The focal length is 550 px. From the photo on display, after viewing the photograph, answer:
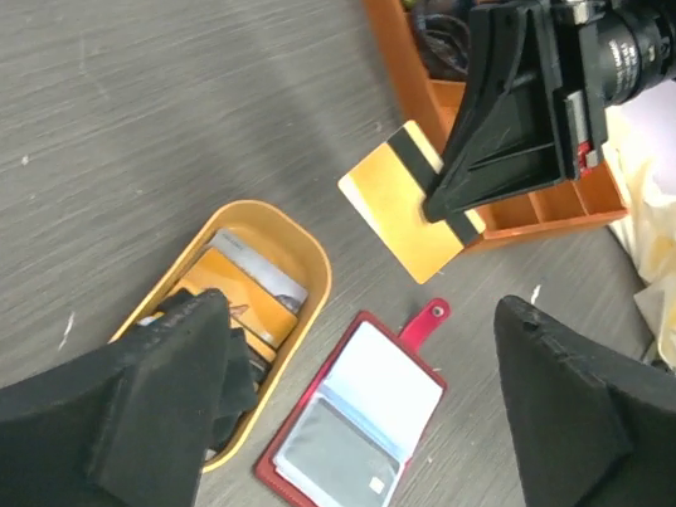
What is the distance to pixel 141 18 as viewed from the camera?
0.47m

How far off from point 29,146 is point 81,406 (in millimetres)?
373

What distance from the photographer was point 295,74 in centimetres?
52.8

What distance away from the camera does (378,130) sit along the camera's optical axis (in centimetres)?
55.5

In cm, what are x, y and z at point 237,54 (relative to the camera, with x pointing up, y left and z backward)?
(18.4, 9.2, -50.2)

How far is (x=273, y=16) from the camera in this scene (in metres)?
0.54

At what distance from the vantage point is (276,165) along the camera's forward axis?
0.48 meters

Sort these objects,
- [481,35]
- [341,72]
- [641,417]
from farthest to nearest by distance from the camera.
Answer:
[341,72] > [481,35] > [641,417]

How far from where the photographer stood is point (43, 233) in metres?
0.38

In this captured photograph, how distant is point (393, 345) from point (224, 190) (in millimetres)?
191

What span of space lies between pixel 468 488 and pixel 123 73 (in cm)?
44.7

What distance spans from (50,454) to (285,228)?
1.168 ft

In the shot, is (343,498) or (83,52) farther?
(83,52)

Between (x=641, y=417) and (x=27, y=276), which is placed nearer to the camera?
(x=641, y=417)

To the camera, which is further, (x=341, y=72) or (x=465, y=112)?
(x=341, y=72)

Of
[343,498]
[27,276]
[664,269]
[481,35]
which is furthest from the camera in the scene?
[664,269]

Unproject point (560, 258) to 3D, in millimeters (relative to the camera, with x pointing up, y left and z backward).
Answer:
(-6, -263, -626)

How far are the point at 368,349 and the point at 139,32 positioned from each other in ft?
1.08

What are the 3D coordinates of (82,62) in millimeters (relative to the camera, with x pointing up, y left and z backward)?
(149, 198, -428)

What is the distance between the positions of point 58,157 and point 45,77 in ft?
0.22

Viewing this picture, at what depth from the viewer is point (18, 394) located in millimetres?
82

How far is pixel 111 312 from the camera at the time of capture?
0.38 m

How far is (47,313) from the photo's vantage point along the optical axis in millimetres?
359
